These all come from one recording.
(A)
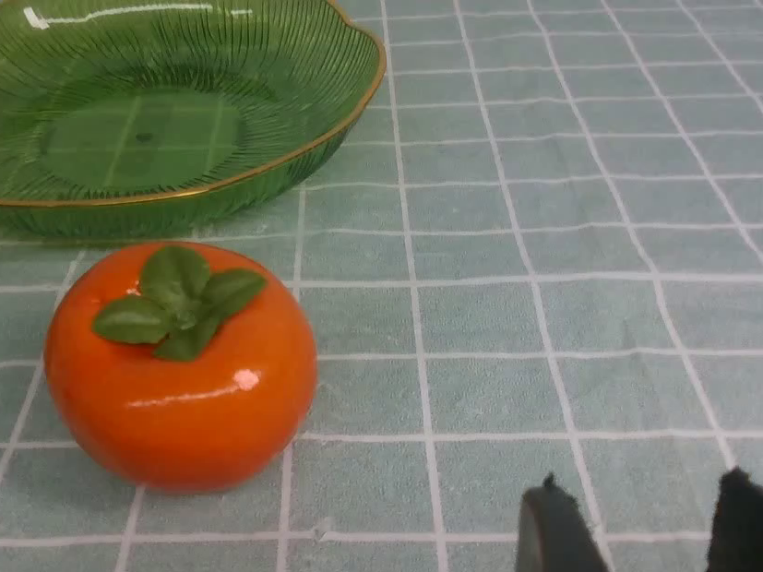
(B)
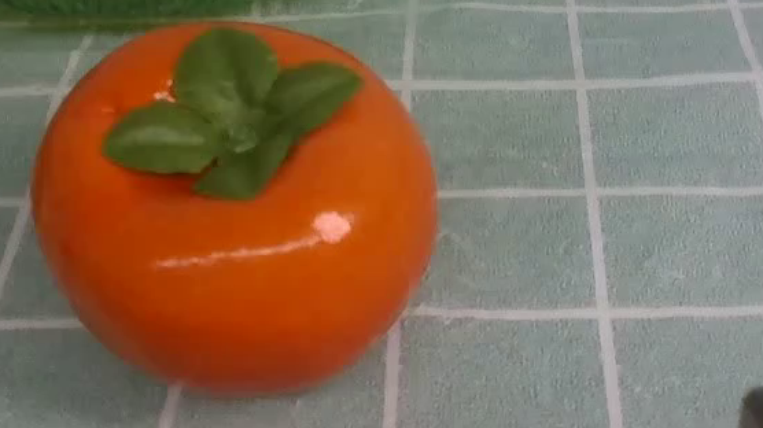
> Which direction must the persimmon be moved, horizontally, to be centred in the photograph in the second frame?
Right.
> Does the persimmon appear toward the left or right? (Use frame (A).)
Left.
